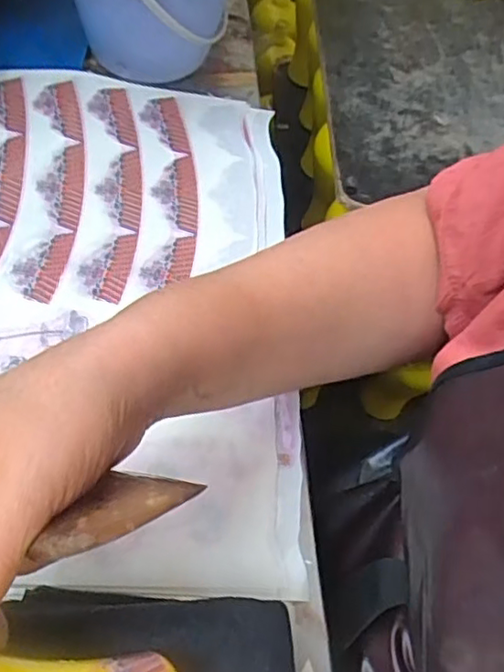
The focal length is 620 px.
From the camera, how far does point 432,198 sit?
337 mm

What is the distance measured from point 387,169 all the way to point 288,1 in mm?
1042

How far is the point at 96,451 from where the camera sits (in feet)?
0.71

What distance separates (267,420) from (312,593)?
0.337 ft

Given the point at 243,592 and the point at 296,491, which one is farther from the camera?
the point at 296,491

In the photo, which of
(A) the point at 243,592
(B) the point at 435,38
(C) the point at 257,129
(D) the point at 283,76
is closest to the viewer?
(A) the point at 243,592

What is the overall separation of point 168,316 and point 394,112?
558 mm

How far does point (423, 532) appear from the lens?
0.26m

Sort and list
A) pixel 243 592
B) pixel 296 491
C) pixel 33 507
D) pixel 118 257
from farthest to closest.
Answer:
pixel 118 257, pixel 296 491, pixel 243 592, pixel 33 507

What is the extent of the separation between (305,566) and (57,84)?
40.9 centimetres

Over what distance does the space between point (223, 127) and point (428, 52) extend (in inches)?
16.56

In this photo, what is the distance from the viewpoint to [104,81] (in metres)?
0.51

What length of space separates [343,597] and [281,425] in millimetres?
103

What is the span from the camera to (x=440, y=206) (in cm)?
32.7

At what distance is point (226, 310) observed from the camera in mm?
269

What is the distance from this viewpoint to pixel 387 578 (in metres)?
0.33

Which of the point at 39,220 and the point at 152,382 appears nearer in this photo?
the point at 152,382

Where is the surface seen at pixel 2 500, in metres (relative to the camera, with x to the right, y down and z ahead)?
(-0.082, 0.054, 0.197)

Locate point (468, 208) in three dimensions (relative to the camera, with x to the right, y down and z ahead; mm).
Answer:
(101, -60, 307)

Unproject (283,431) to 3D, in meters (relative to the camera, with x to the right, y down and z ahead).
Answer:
(0.018, 0.059, 0.386)

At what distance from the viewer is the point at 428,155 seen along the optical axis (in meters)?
0.68

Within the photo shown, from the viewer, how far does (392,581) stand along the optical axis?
32.8 centimetres

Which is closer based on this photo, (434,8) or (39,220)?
(39,220)
